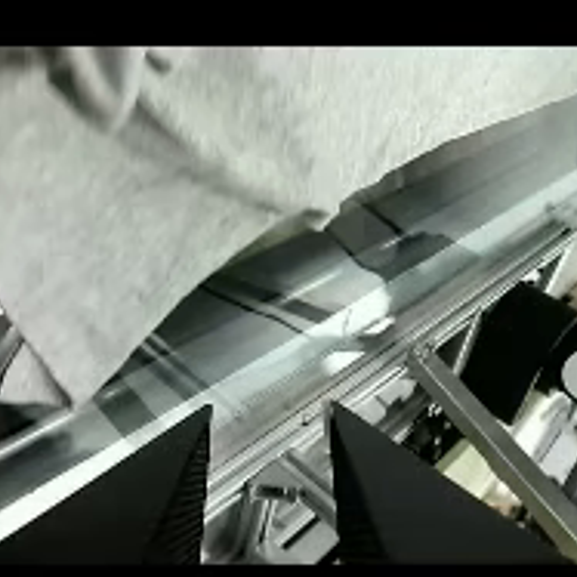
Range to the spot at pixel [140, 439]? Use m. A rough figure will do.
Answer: 0.42 m
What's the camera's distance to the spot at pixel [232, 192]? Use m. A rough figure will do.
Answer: 0.36 m
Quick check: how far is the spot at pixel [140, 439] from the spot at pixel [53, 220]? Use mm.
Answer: 178 mm
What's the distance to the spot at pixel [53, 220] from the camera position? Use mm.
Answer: 287 mm
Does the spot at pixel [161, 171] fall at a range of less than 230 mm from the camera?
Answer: no
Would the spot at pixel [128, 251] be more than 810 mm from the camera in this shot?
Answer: no
